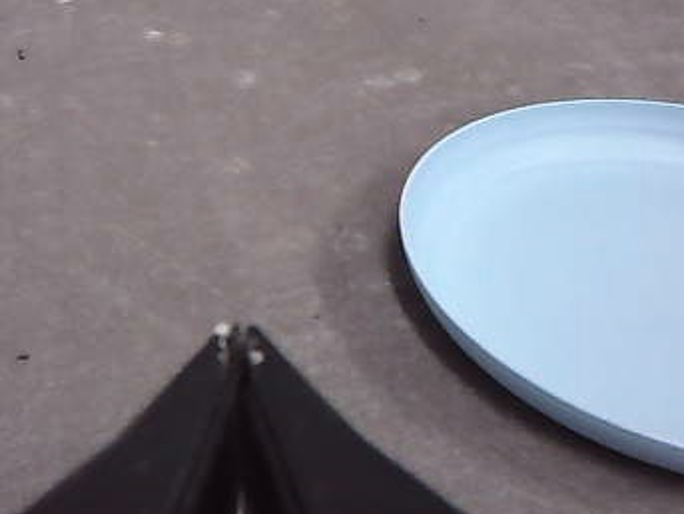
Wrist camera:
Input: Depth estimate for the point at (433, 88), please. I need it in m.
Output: 0.472
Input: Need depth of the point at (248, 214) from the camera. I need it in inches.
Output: 14.6
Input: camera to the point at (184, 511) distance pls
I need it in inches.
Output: 3.3
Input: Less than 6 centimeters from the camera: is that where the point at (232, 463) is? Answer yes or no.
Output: no
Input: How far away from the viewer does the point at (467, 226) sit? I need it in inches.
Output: 14.2
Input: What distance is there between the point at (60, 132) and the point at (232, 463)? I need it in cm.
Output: 33.6
